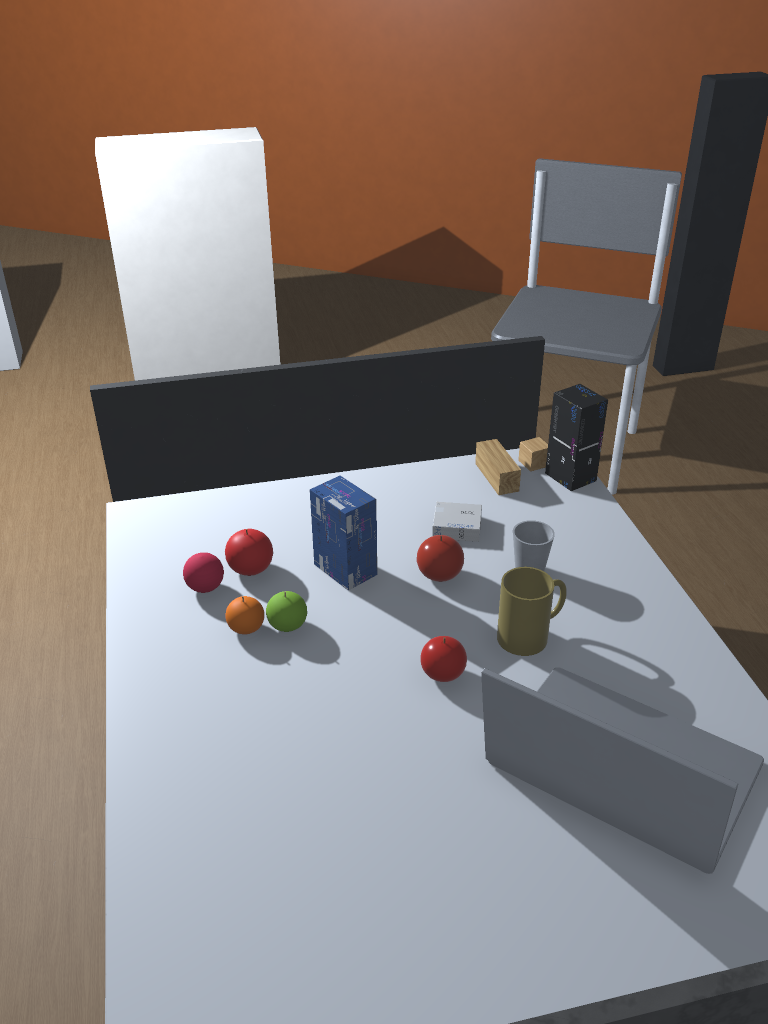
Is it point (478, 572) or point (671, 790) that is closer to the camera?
point (671, 790)

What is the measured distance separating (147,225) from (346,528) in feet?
6.434

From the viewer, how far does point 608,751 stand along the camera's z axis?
1119mm

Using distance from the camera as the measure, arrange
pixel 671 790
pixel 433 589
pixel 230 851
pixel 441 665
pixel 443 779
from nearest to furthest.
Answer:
pixel 671 790 < pixel 230 851 < pixel 443 779 < pixel 441 665 < pixel 433 589

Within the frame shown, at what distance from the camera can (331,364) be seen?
6.554ft

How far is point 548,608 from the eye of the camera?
1436 mm

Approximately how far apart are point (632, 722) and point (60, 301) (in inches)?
138.25

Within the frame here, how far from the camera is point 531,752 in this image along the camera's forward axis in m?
1.220

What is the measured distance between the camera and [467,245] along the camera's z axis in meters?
4.114

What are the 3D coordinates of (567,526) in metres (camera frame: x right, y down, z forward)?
(0.332, 0.026, 1.745)

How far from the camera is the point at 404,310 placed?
13.276 feet

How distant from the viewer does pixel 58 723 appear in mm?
2184

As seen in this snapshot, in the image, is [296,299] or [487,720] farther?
[296,299]

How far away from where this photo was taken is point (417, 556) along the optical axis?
1.603m

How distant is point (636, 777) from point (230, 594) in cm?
74.6

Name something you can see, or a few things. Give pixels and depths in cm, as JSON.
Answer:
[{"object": "block", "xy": [498, 467], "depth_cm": 181.6}, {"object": "cup", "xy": [532, 544], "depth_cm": 156.6}]

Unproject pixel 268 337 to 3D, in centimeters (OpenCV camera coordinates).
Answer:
(-40.9, -61.8, 341.0)

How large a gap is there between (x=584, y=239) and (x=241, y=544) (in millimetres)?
1806
